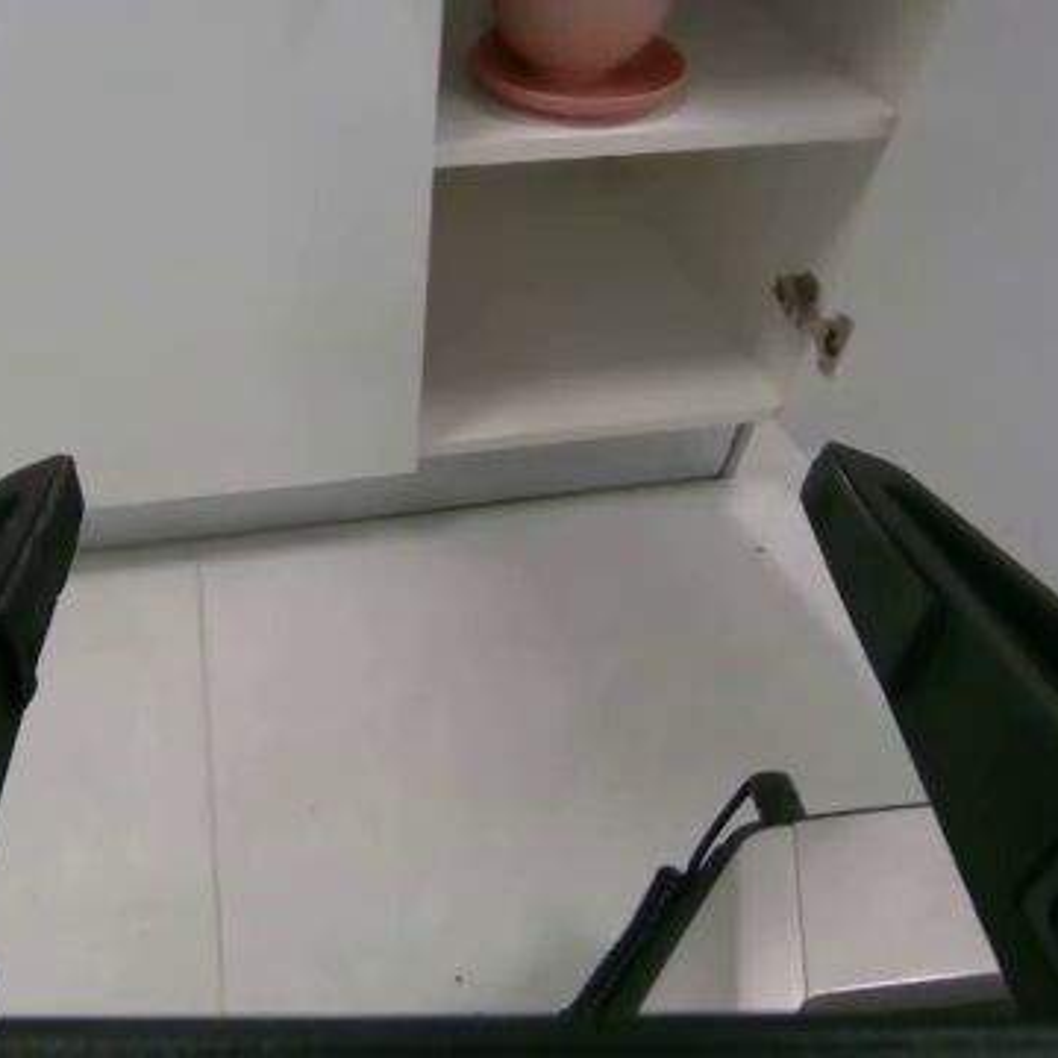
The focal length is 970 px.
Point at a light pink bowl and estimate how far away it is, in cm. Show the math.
Position in the image: (565, 48)
Edges: (509, 41), (648, 41)
Apparent size = 648 - 509 = 139 px
Actual size: about 10.4 cm
Depth = focal length * actual size / apparent size = 970 * 10.4 / 139 = 72.6 cm
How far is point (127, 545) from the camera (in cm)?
94.6
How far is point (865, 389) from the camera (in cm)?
84.6
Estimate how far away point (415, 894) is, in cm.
73.6
